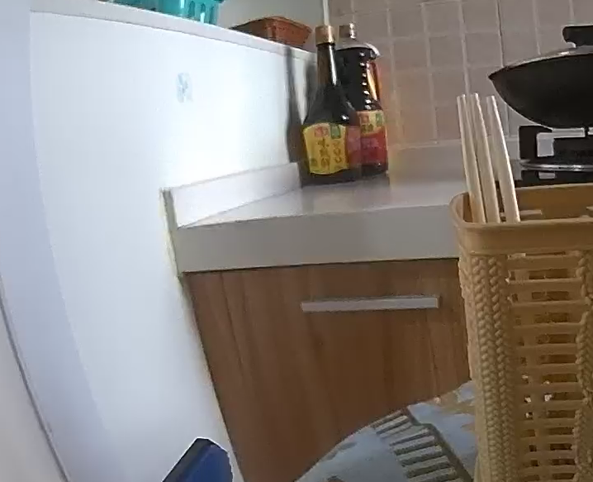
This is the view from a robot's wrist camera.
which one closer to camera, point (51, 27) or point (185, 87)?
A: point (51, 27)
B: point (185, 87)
A

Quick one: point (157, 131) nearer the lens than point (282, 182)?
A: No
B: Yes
B

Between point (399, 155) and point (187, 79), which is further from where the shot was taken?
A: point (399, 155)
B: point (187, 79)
A

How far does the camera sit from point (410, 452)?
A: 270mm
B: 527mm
A

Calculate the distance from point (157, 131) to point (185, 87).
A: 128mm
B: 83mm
B

